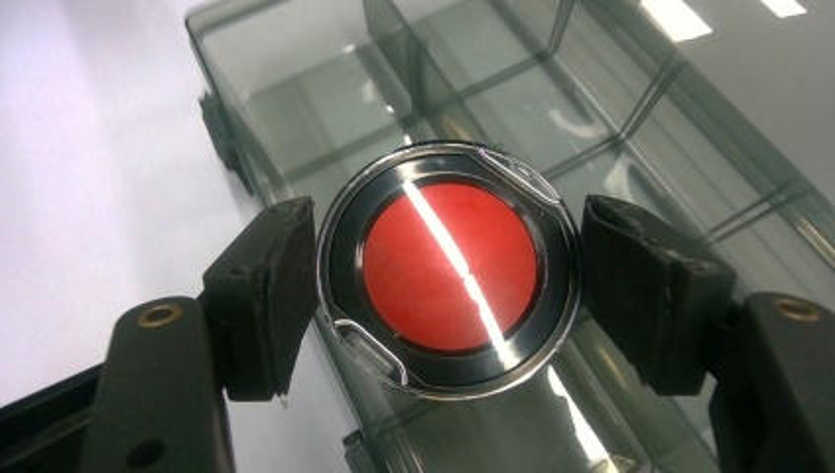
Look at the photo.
Q1. Where along the depth axis is the round red-faced case, counting from the camera? Answer in a sentence.
A1. The depth is 8.8 centimetres.

Q2. What does the round red-faced case measure across? Tell me briefly.
A2. About 5.5 centimetres, judging by the image.

